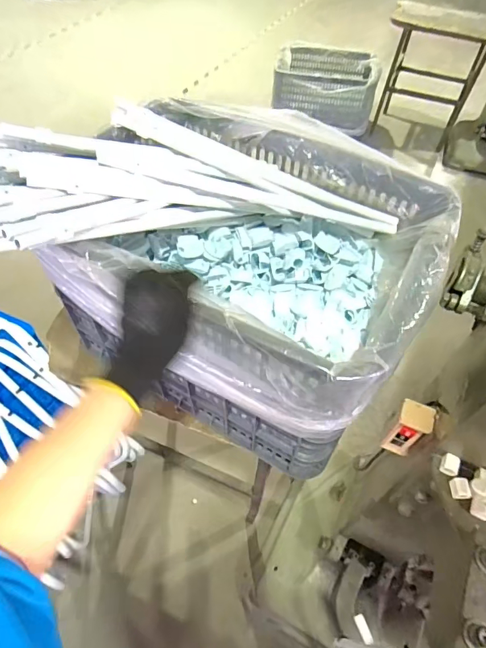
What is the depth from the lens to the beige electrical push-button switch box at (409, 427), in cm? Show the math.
Opposite edges: (424, 404), (398, 455)
Physical size parallel to the image plane ≈ 9.3 cm
Size in the image = √((424 - 398)² + (455 - 404)²) = 57 px
Focal length ≈ 410 px
Depth = focal length × physical size / size in the image = 410 × 9.3 / 57 = 66.9 cm
